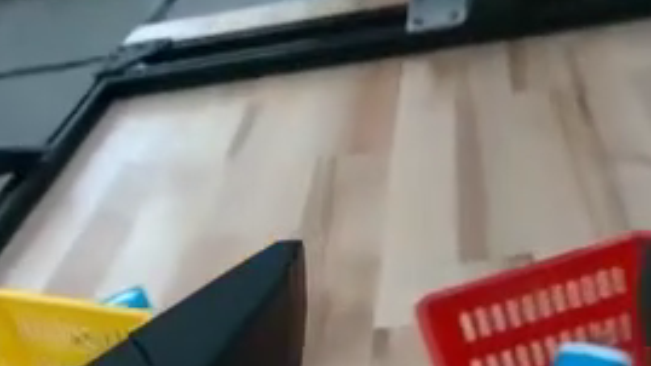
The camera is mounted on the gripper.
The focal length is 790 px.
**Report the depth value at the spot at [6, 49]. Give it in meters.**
3.565

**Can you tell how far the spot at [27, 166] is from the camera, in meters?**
0.614

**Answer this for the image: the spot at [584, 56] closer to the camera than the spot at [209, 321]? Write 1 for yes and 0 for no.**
0

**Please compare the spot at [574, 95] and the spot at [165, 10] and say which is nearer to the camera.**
spot at [574, 95]

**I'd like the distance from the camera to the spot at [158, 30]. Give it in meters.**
0.821

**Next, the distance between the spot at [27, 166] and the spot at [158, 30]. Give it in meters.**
0.257

